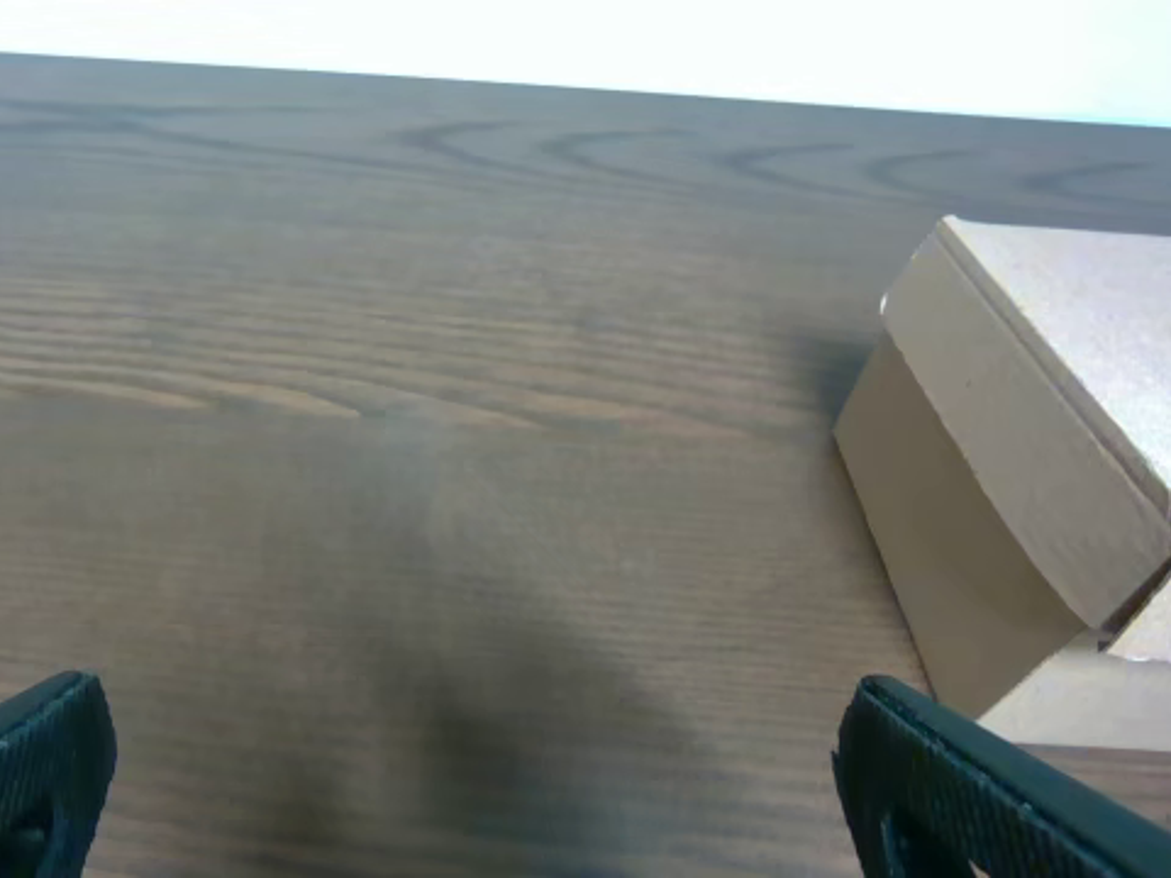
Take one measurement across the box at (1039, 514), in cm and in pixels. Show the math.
Physical span ≈ 15.5 cm
Edge pixels: (1039, 230), (1039, 742)
Apparent span = 742 − 230 = 512 px
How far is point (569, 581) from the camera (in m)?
0.269
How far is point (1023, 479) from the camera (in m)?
0.205
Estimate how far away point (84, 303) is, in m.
0.362
